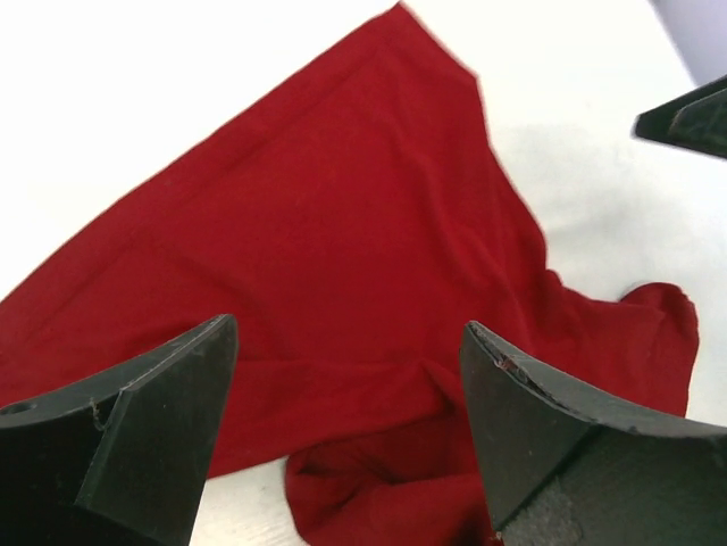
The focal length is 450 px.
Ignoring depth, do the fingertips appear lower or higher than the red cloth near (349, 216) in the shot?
lower
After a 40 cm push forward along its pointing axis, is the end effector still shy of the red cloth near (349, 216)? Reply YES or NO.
NO
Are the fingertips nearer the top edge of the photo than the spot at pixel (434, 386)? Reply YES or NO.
YES
